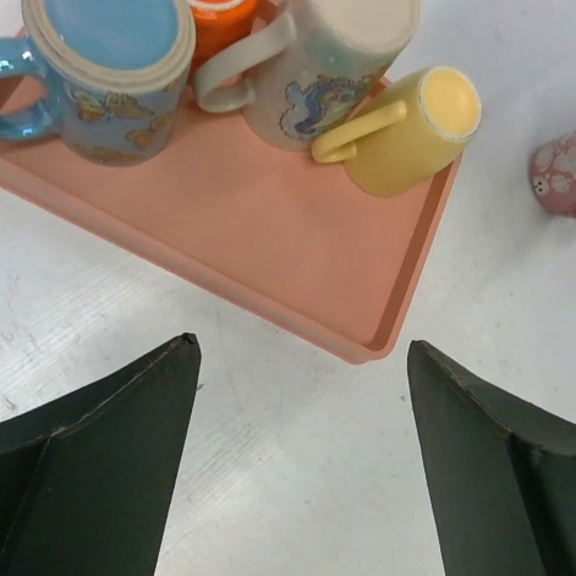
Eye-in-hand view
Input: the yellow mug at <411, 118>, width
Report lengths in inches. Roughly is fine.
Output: I'd estimate 3 inches.
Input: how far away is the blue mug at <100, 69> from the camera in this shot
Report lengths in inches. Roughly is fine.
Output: 9 inches, roughly.
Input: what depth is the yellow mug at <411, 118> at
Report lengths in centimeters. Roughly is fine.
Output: The yellow mug at <411, 118> sits about 33 centimeters away.
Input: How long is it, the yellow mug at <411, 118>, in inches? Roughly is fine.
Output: 5 inches, roughly.
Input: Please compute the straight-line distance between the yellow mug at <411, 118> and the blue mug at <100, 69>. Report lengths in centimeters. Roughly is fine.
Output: I get 20 centimeters.
